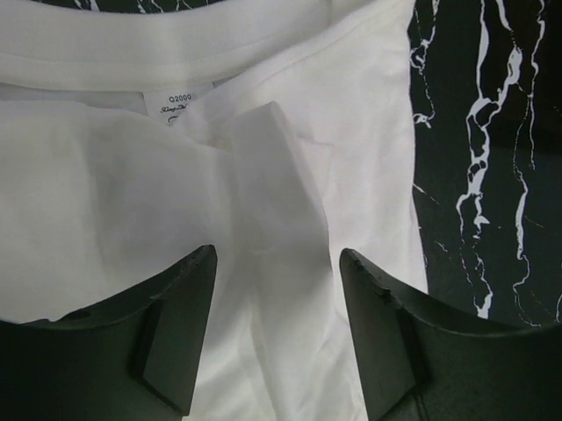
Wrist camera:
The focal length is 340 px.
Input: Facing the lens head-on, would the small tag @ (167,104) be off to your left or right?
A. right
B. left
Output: A
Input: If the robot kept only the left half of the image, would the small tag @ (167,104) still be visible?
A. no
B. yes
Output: B
